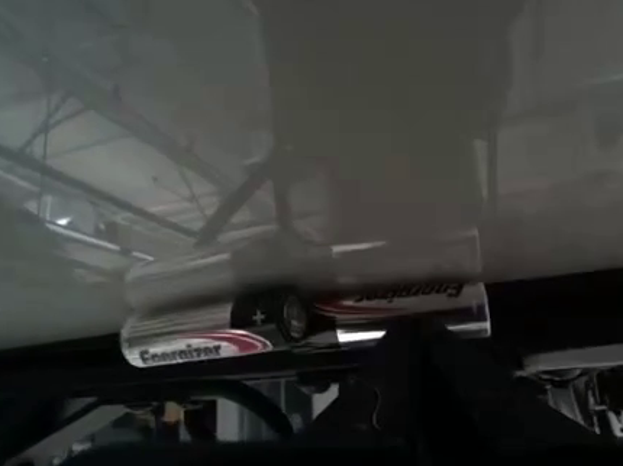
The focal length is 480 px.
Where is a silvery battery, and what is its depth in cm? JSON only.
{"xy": [273, 320], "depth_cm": 11.5}
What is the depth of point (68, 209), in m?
0.082
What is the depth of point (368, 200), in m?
0.082
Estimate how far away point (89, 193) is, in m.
0.077
